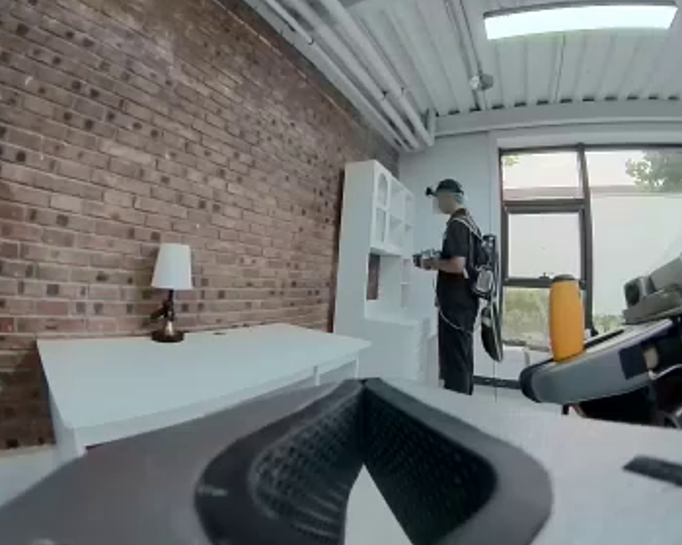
What's the distance to point x=308, y=152 from the camera position?
1.92 meters.
Camera distance of point x=577, y=314?
0.18 meters.
How much more depth does point x=232, y=152 have than point x=188, y=384?
0.64 meters.
How much distance separates the camera from point x=462, y=287?
1.89 meters.
Camera-to-point x=349, y=94 range?
2.26 meters.
From where this photo was taken, how far away is point x=139, y=82?
0.94 meters.
